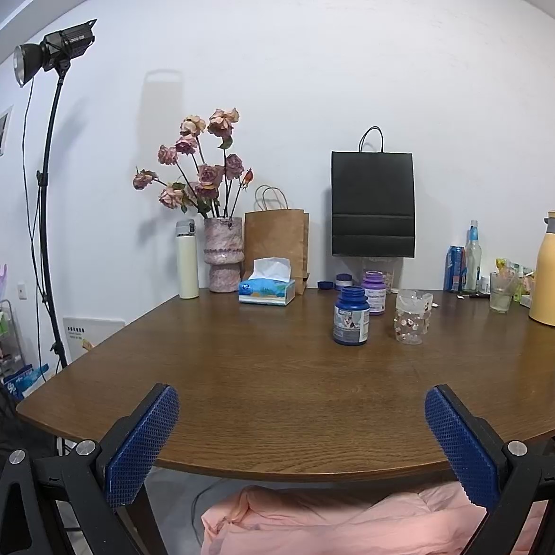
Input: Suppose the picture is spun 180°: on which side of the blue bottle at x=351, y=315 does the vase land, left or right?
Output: right
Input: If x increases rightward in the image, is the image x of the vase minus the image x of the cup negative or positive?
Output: negative
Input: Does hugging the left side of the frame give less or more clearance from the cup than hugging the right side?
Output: more
